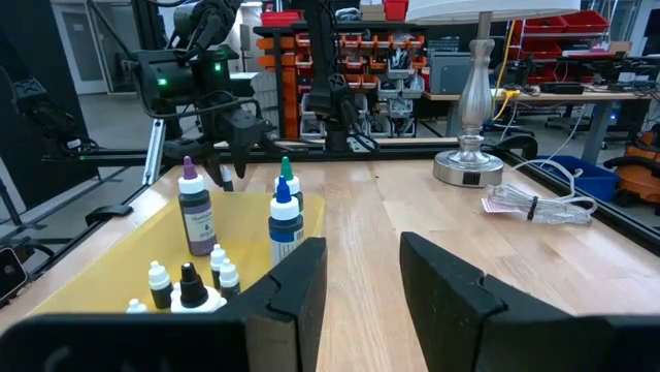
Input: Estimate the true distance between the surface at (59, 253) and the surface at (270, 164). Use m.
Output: 0.40 metres
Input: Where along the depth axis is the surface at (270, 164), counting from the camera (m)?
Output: 0.73 metres
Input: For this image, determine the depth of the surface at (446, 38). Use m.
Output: 2.48 metres
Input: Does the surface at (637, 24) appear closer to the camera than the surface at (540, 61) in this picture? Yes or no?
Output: No
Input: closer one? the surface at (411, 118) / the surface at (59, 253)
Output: The surface at (59, 253)
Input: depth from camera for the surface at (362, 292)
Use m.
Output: 0.34 metres
